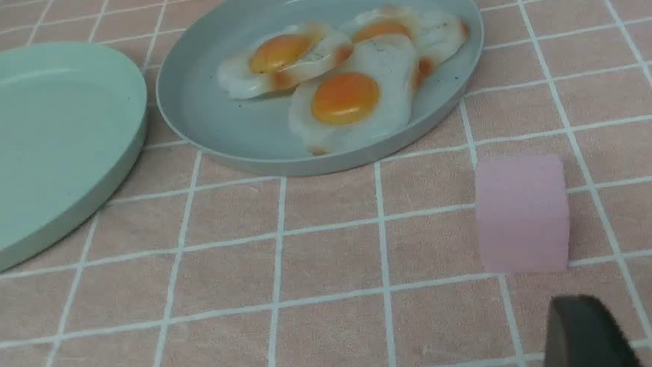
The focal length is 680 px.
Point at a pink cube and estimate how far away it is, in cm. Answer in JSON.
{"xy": [522, 211], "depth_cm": 30.2}
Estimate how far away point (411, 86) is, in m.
0.415
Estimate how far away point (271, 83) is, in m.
0.443
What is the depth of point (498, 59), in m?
0.448
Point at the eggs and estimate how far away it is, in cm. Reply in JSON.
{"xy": [337, 98], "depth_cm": 41.2}
